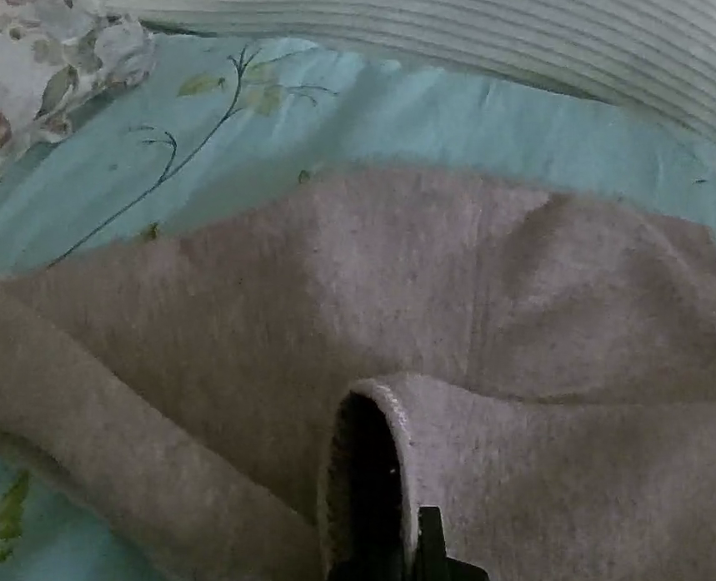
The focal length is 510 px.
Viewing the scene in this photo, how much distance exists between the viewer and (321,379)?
0.160m

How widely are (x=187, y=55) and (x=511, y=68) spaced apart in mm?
216

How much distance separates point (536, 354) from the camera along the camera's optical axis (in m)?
0.176

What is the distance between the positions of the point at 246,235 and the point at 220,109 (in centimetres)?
12.0

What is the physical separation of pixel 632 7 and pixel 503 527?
32.0 cm

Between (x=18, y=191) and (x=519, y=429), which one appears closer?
(x=519, y=429)

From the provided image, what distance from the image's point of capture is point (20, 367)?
0.129 meters

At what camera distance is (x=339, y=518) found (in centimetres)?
11.5

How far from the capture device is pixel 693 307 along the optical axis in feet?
0.628

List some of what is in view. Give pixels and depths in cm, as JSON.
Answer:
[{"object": "pale pink fleece garment", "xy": [584, 295], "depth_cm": 19.2}, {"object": "light blue floral bedsheet", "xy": [1, 562], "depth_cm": 11.6}]

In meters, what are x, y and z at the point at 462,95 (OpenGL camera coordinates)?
(0.060, 0.122, -0.298)

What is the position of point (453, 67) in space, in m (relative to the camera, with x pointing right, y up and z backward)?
(0.062, 0.157, -0.330)

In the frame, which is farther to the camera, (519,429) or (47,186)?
(47,186)

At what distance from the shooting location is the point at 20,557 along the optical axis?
11.9cm

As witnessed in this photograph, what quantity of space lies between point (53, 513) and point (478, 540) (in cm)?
13.1

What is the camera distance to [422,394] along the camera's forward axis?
150mm

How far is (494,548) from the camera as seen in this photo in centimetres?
12.4
